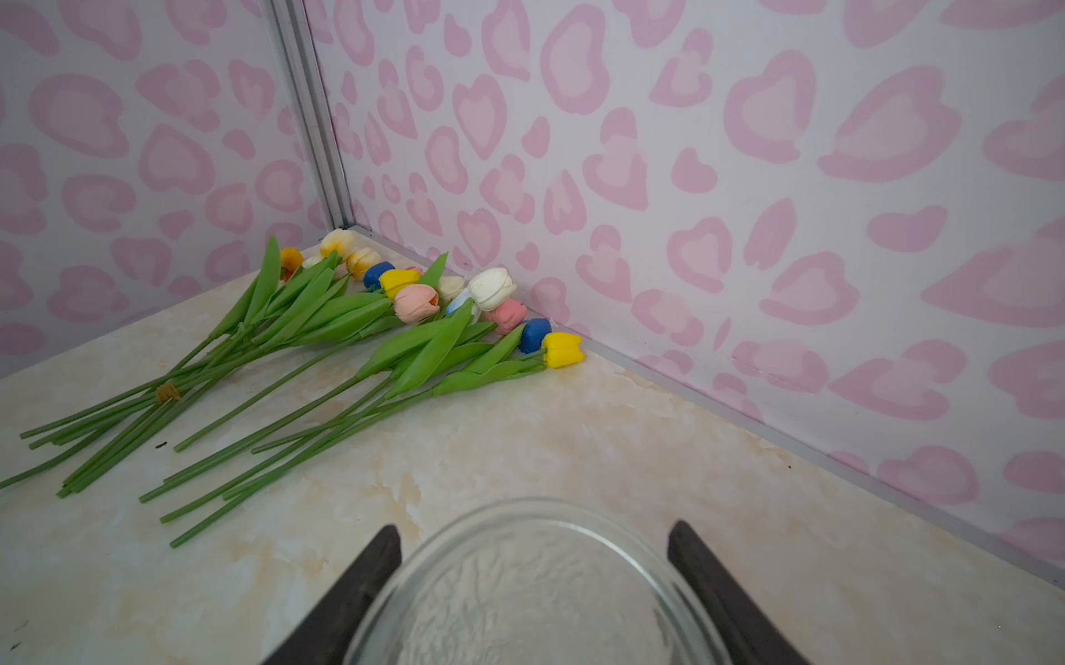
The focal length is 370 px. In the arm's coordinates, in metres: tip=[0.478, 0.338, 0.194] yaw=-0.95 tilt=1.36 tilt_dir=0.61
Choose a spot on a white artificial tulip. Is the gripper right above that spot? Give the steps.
White artificial tulip: pixel (493, 287)
Where the gripper would land: (525, 546)
Error right in the image ≈ -0.026 m
Error up in the image ≈ 0.273 m
Image right, in the arm's axes = (cos(yaw), sin(yaw)) = (cos(-0.95), sin(-0.95)) = (0.582, -0.813)
Image up, in the arm's axes = (-sin(yaw), cos(yaw)) = (0.813, 0.582)
Move = error right * image right + error up * image up = -0.026 * (0.582, -0.813) + 0.273 * (0.813, 0.582) = (0.207, 0.180) m
New position = tip + move = (0.478, 0.338) + (0.207, 0.180) = (0.685, 0.518) m
Distance to move = sqrt(0.207^2 + 0.180^2) = 0.274 m
Lined up (within 0.02 m)? 0.274 >= 0.02, so no
